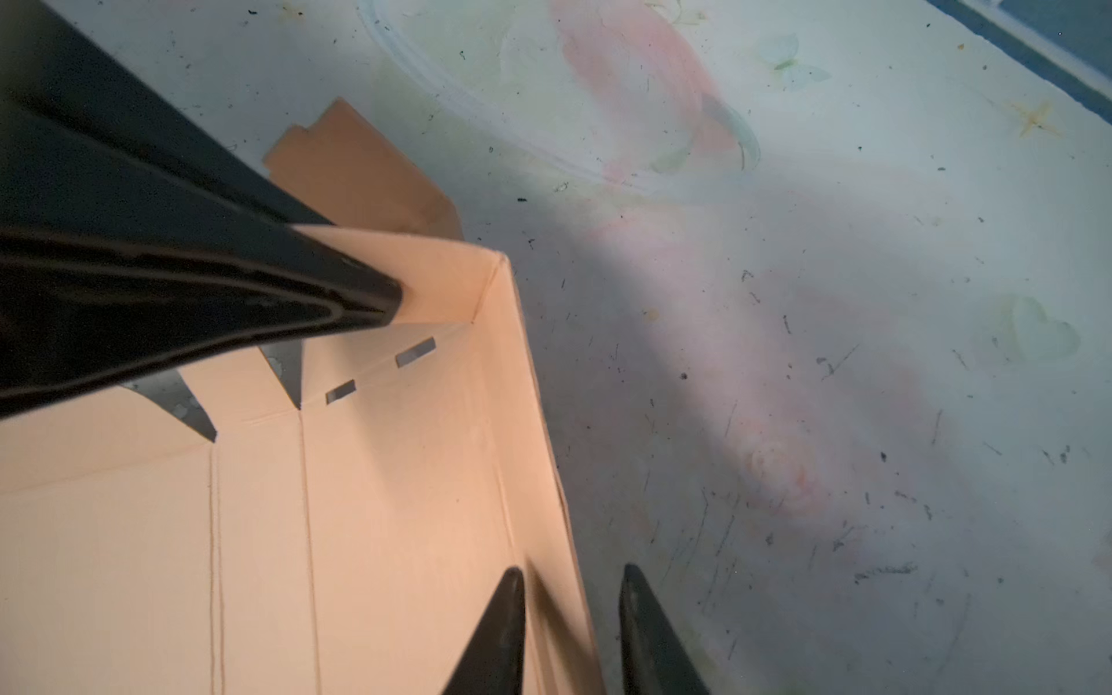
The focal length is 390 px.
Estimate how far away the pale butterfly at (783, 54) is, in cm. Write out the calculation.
True size ≈ 4.0 cm
Opposite edges: (769, 38), (809, 83)
Size in pixels = √((809 − 769)² + (83 − 38)²) = 60 px
Distance = focal length × true size / size in pixels = 390 × 4.0 / 60 = 26.0 cm
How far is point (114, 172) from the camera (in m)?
0.06
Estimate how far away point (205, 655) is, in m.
0.15
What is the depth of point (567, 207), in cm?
21.8
